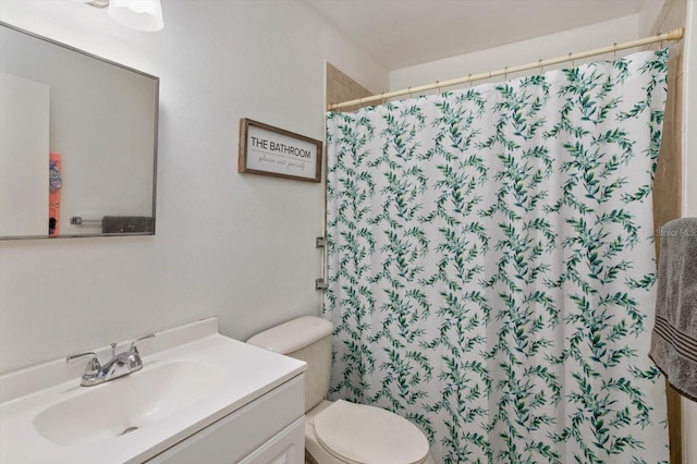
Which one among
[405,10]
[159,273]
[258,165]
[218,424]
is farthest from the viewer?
[405,10]

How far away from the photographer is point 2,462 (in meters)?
0.68

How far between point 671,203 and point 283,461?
168 centimetres

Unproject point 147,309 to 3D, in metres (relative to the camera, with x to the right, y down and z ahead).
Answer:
(-0.69, 0.27, 1.16)

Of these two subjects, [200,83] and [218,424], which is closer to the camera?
[218,424]

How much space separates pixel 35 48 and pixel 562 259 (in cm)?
188

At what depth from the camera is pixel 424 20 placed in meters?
1.93

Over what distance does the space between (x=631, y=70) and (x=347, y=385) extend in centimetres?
193

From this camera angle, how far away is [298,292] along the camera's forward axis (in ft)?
5.93

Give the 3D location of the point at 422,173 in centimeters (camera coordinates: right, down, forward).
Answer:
(36, -29, 167)

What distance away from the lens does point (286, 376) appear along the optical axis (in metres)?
1.04

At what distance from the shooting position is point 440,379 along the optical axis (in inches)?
64.9

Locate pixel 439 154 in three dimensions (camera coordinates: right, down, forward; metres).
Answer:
(0.43, -0.37, 1.62)

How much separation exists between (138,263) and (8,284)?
318mm

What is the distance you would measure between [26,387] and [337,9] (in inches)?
79.6

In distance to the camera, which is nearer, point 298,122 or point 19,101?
point 19,101

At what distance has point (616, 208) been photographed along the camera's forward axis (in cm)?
128

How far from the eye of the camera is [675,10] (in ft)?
4.19

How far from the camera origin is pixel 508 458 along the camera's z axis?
60.0 inches

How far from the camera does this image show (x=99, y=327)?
3.43ft

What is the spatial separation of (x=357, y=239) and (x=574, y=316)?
3.41 feet

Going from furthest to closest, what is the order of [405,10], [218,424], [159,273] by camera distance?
[405,10] > [159,273] > [218,424]
